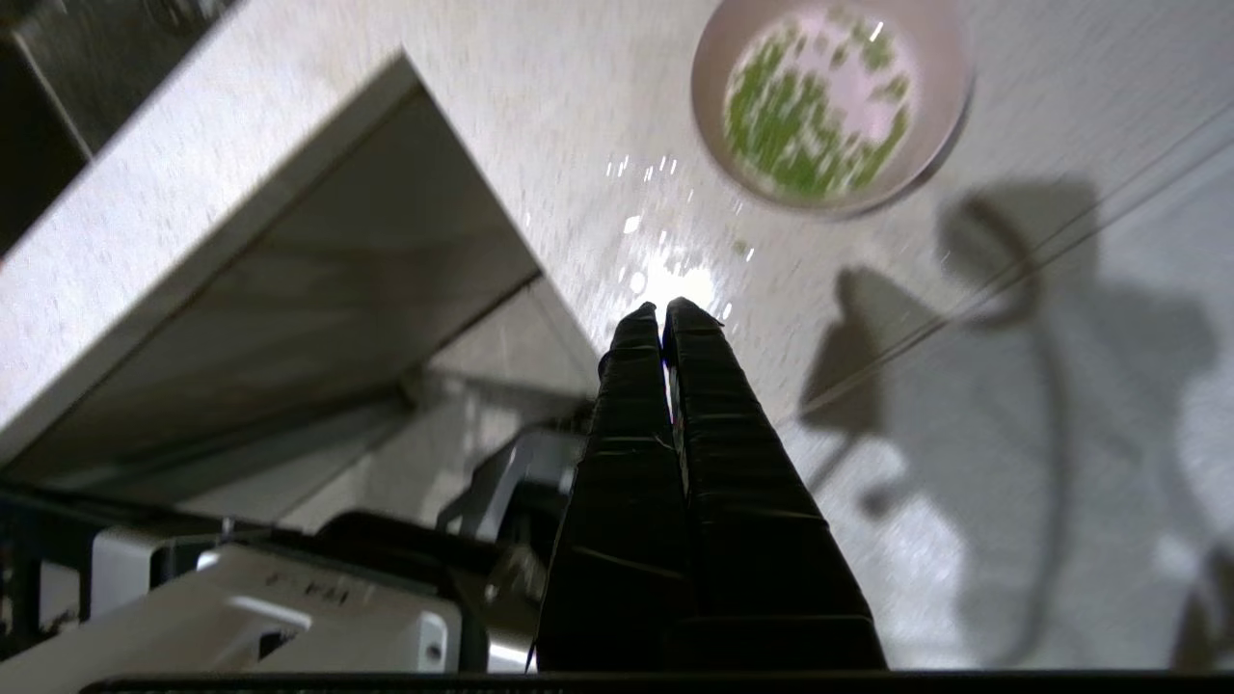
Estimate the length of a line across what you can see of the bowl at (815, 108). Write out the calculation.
True span ≈ 13.0 cm
Endpoints: (694, 108), (964, 108)
Span in the image = 964 - 694 = 270 px
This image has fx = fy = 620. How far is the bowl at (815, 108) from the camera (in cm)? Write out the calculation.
Distance = focal length · true span / span in the image = 620 · 13.0 / 270 = 29.9 cm
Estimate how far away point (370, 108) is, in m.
0.408
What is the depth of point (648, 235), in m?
0.354
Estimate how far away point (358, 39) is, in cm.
39.6
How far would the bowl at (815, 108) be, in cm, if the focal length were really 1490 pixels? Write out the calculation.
Distance = focal length · true span / span in the image = 1490 · 13.0 / 270 = 71.7 cm
